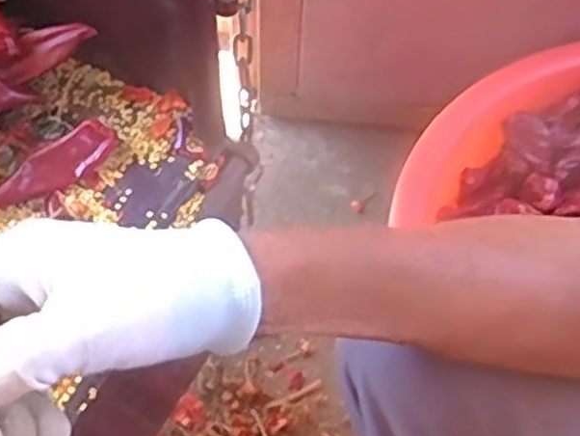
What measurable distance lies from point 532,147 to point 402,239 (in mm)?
501

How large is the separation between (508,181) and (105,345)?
0.605 metres

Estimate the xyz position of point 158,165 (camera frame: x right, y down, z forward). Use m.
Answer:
(-0.078, -0.031, 0.434)

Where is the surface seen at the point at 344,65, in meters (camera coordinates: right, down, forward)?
(0.065, -0.188, 0.926)

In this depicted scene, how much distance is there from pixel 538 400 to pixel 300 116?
0.671m

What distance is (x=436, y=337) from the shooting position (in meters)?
0.370

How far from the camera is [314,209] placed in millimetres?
978

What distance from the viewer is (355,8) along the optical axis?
2.778 feet

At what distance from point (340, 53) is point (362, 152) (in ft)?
0.546

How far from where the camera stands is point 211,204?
43.2cm

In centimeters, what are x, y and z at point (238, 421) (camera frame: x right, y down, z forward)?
(-5.8, 21.4, 81.8)

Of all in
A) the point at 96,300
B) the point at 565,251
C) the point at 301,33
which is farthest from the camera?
the point at 301,33

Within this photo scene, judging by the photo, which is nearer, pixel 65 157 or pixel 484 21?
pixel 65 157

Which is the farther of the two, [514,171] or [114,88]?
[514,171]

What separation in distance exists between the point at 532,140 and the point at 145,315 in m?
0.616

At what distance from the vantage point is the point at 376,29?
86.9 centimetres

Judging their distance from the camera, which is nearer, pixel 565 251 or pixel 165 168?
pixel 565 251

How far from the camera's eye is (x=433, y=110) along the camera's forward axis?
0.987 metres

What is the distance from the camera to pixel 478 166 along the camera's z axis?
0.808m

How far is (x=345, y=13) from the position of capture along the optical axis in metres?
0.856

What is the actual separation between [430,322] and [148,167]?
0.179 m

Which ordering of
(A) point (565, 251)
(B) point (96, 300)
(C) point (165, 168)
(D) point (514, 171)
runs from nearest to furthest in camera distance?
(B) point (96, 300)
(A) point (565, 251)
(C) point (165, 168)
(D) point (514, 171)

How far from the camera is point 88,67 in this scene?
470mm
